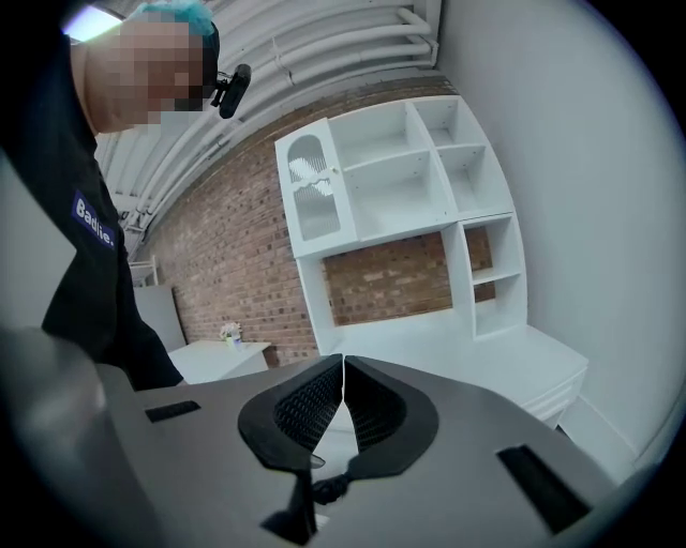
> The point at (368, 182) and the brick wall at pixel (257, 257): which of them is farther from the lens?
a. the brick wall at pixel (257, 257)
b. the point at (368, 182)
a
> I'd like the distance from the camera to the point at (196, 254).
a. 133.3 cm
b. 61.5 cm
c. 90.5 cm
a
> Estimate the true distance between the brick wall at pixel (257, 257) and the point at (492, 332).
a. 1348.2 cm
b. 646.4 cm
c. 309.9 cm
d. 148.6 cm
d
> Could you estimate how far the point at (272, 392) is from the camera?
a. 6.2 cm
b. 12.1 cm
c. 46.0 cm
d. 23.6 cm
a
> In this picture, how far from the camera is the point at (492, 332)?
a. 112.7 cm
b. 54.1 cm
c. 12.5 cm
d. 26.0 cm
b
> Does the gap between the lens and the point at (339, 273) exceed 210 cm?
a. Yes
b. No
b
